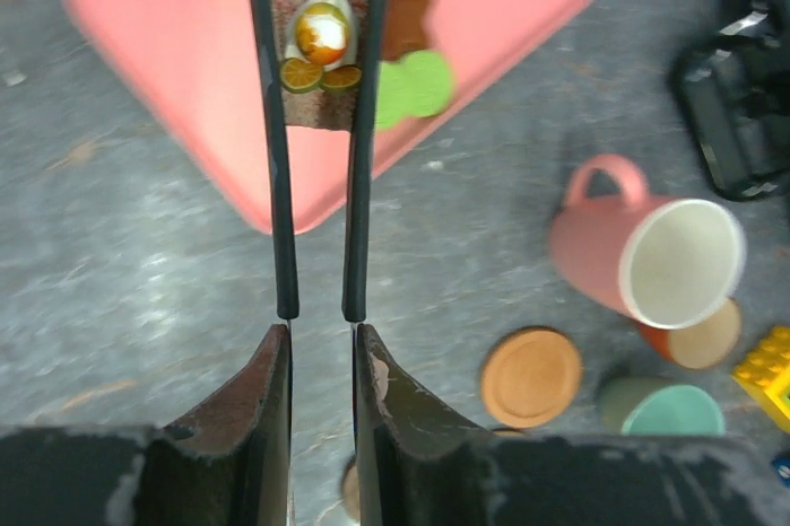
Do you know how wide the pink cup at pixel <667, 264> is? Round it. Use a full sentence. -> Measured across, the pink cup at pixel <667, 264> comes to 0.07 m.
